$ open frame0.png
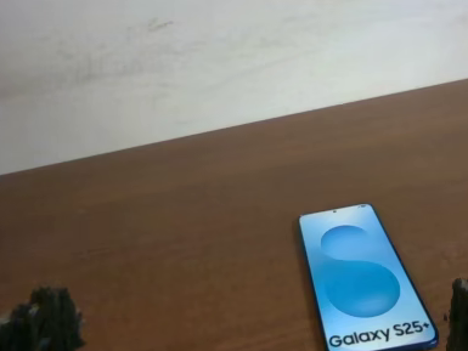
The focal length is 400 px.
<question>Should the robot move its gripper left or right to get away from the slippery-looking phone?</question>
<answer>left</answer>
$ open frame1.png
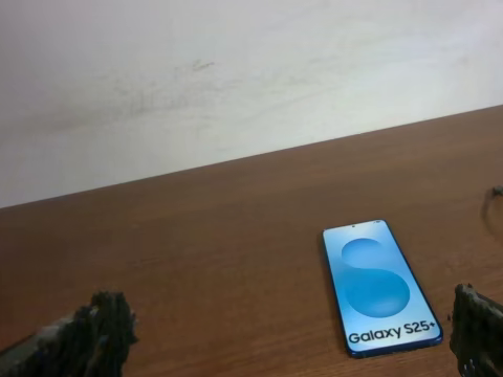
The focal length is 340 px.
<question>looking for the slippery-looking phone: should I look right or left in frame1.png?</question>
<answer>right</answer>
